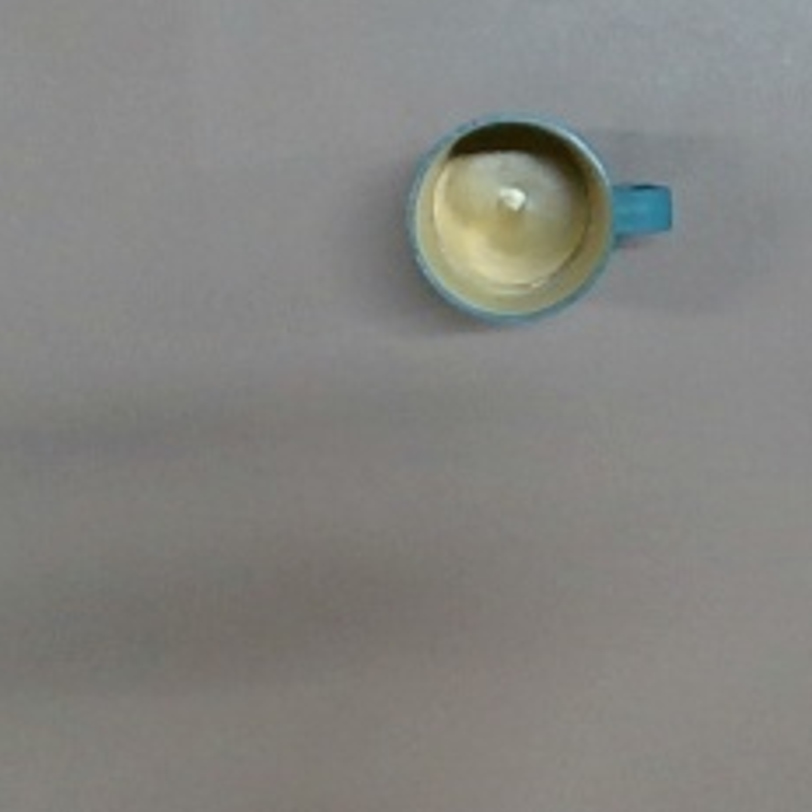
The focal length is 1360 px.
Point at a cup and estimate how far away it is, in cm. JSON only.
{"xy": [519, 215], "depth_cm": 62.0}
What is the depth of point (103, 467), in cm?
64.5
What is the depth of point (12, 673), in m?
0.66
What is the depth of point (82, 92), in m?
0.61
